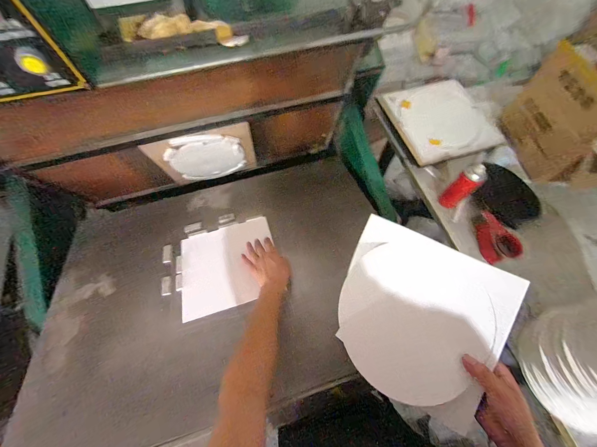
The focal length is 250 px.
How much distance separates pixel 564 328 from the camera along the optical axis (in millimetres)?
527

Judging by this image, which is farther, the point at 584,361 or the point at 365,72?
the point at 365,72

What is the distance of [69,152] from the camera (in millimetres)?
708

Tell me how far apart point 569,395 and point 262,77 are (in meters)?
1.086

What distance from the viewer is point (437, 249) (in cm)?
42.2

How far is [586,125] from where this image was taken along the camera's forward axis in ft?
2.345

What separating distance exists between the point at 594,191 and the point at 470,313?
790 mm

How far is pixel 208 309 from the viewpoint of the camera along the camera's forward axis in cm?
63.1

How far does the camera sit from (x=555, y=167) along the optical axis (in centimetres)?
85.5

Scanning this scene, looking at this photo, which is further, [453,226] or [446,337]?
[453,226]

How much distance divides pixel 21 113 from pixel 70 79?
1.485ft

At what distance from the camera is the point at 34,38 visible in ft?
0.897

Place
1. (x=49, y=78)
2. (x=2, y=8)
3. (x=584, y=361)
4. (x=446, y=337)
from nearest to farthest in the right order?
1. (x=2, y=8)
2. (x=49, y=78)
3. (x=446, y=337)
4. (x=584, y=361)

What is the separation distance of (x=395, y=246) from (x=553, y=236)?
79.6 cm

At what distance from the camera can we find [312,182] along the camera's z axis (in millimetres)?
891

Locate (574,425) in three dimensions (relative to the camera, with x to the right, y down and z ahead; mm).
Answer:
(631, 462, 576)

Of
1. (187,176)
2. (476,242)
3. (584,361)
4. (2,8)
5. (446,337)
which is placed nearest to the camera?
(2,8)

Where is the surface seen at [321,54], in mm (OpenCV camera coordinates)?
(63, -469, 699)

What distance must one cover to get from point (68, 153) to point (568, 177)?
1.547 metres

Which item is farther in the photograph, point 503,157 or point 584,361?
point 503,157

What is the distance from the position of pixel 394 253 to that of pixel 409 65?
5.601 feet

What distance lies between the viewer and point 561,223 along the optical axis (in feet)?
2.692

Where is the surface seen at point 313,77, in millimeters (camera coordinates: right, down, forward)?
(44, -438, 755)
